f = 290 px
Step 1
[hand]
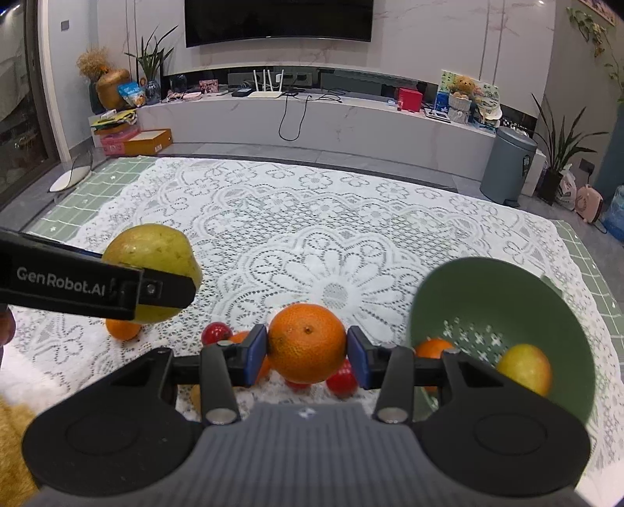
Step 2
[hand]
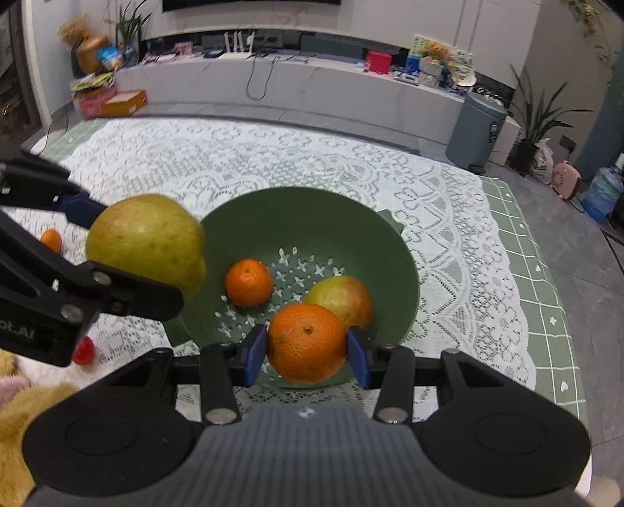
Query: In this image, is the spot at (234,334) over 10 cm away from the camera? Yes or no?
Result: Yes
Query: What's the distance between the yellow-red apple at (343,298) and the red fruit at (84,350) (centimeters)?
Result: Close to 25.6 cm.
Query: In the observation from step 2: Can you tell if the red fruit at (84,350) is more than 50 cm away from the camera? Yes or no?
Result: No
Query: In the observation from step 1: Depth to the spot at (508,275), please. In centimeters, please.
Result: 24.4 cm from the camera.
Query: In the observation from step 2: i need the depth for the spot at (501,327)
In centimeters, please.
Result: 29.7 cm.
